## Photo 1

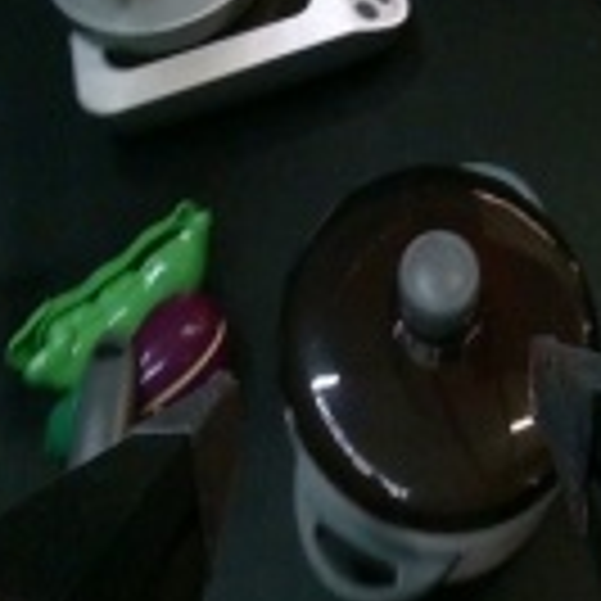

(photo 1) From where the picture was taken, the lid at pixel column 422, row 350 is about 23.8 cm away.
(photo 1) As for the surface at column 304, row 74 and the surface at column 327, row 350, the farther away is the surface at column 304, row 74.
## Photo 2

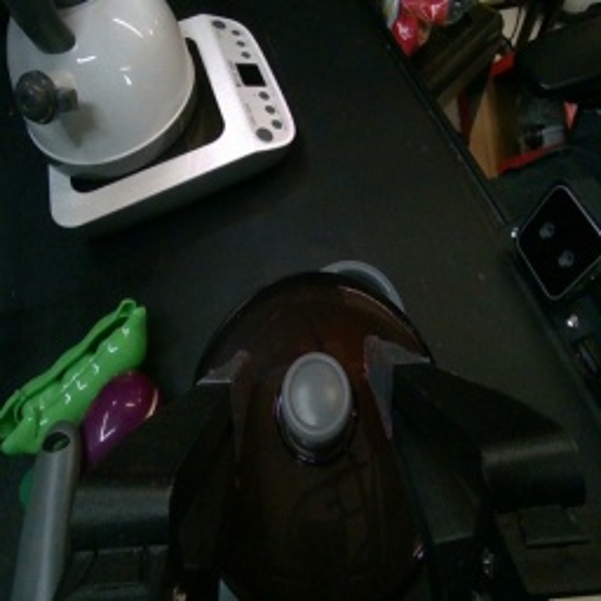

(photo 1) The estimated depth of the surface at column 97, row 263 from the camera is 37.0 cm.
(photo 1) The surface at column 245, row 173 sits 38.9 cm from the camera.
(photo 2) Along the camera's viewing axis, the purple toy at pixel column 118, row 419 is 19.5 cm out.
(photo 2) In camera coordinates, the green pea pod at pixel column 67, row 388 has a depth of 21.1 cm.
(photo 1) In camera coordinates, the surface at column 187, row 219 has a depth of 33.5 cm.
